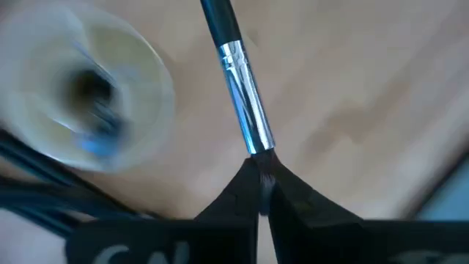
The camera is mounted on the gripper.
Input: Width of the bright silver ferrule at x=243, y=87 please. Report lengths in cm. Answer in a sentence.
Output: A grasp on the bright silver ferrule at x=243, y=87 requires a jaw opening of about 1.0 centimetres.
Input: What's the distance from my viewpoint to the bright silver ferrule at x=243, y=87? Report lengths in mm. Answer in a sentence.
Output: Looking through the camera, the bright silver ferrule at x=243, y=87 is about 95 millimetres away.
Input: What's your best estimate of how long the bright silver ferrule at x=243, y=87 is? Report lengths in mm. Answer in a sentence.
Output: At its longest, the bright silver ferrule at x=243, y=87 measures roughly 45 millimetres.
